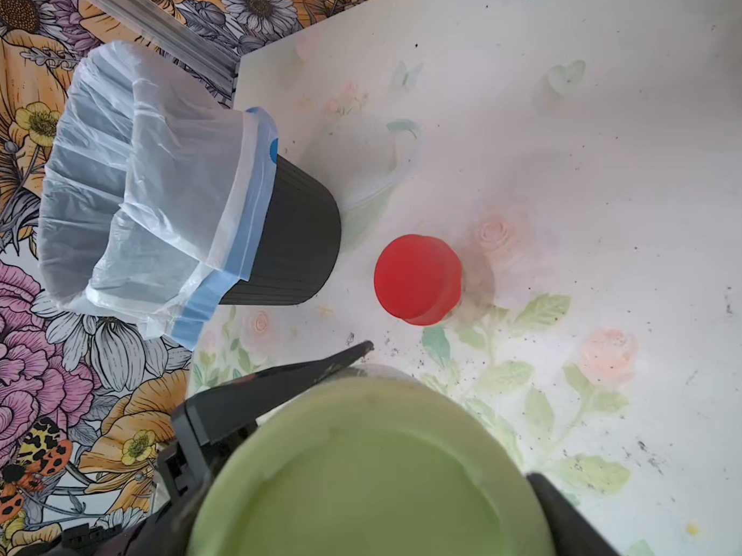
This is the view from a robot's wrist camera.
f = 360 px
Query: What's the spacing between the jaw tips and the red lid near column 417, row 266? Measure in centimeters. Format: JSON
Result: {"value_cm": 20.9}
